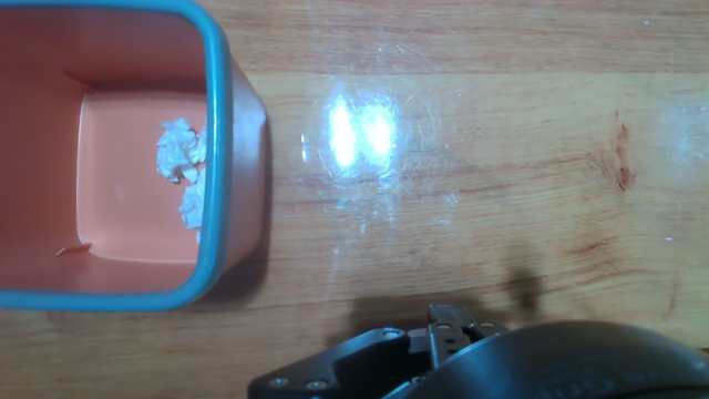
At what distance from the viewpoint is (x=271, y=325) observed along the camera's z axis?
0.396 meters

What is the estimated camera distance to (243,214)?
31.8cm

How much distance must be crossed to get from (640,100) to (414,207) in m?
0.195

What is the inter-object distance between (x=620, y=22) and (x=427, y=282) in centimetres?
25.3

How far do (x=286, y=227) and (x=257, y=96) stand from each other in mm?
103

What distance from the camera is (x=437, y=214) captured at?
39.5cm

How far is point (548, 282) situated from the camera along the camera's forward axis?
39.3 centimetres

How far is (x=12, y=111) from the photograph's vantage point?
321mm

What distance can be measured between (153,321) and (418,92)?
0.906ft

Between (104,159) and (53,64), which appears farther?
(104,159)

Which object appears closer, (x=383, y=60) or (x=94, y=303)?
(x=94, y=303)

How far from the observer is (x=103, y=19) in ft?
0.870

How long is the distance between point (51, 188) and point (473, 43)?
0.333m

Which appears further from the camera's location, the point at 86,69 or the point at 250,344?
the point at 250,344

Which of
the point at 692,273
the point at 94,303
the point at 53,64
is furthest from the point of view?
the point at 692,273

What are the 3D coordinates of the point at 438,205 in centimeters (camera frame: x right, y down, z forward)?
(6.0, 0.3, 39.5)

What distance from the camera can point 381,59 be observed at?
397mm

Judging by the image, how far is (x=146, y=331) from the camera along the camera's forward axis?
0.396 metres

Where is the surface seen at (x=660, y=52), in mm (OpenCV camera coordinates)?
(234, -116, 393)

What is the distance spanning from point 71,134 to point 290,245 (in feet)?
0.611

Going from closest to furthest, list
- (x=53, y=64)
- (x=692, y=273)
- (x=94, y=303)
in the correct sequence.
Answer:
(x=94, y=303)
(x=53, y=64)
(x=692, y=273)

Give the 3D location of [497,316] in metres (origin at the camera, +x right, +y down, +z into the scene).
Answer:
(0.107, 0.090, 0.394)

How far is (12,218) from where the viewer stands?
0.318 m
